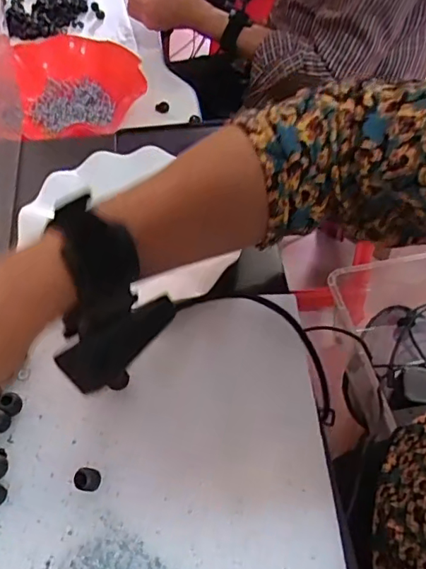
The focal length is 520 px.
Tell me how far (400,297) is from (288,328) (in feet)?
2.406

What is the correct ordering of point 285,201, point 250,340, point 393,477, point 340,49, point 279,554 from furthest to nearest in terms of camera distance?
1. point 340,49
2. point 393,477
3. point 250,340
4. point 285,201
5. point 279,554

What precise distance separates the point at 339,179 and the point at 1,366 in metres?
0.221

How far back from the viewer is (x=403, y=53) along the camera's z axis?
0.816 m

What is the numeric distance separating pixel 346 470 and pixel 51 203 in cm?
41.1

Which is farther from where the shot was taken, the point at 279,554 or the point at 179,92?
the point at 179,92

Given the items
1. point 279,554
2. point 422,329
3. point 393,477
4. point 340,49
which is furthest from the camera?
point 422,329

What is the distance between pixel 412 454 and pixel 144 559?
287 mm

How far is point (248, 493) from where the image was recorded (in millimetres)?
308

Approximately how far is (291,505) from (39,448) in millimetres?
163

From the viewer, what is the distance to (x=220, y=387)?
35.3 centimetres

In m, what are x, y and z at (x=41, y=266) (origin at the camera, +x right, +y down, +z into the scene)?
(-0.079, -0.008, 0.239)

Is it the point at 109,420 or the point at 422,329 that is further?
the point at 422,329

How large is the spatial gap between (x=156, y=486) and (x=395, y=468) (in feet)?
0.861

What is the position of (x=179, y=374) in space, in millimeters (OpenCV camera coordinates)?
(-23, 63, 356)

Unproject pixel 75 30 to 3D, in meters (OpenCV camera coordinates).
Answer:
(-0.244, -0.451, 0.955)

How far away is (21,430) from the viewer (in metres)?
0.336

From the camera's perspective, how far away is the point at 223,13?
0.838 m

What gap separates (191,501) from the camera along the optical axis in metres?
0.304

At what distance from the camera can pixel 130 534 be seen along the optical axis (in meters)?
0.291

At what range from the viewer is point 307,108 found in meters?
0.322

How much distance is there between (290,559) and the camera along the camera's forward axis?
0.284 meters

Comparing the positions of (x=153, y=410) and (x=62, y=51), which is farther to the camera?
(x=62, y=51)
